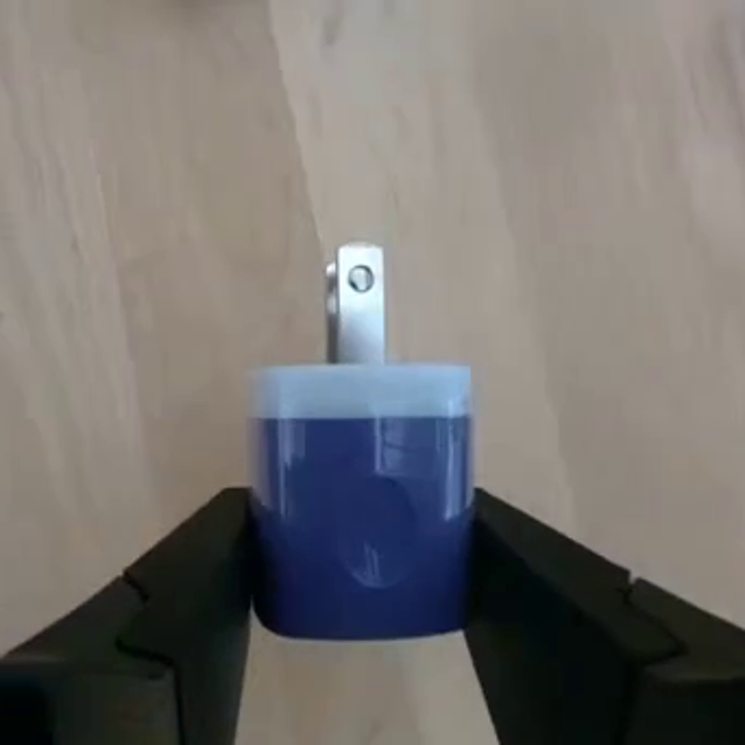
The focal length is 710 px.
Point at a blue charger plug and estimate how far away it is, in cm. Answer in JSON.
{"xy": [360, 491], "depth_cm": 8.8}
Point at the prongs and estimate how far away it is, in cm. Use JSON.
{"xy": [358, 306], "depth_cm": 10.7}
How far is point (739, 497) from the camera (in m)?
0.170
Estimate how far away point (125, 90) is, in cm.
16.7
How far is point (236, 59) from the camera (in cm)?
17.0
